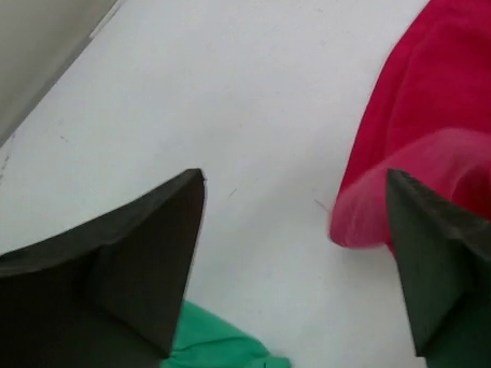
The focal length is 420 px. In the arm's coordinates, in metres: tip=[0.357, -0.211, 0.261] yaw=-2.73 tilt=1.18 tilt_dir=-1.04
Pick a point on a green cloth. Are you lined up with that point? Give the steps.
Green cloth: pixel (213, 352)
Spot straight below the gripper: (378, 222)
Offset right in the picture ≈ -0.154 m
Offset up in the picture ≈ -0.113 m
Picture right, in the arm's axes = (cos(yaw), sin(yaw)) = (cos(-2.73), sin(-2.73)) = (-0.916, -0.400)
Picture up, in the arm's axes = (-sin(yaw), cos(yaw)) = (0.400, -0.916)
Move = offset right × picture right + offset up × picture up = -0.154 × (-0.916, -0.400) + (-0.113) × (0.400, -0.916) = (0.096, 0.165) m
New position = tip + move = (0.357, -0.211) + (0.096, 0.165) = (0.453, -0.046) m
Length of the move = √(0.096² + 0.165²) = 0.191 m
Lined up (within 0.02 m)? 0.191 ≥ 0.02, so no
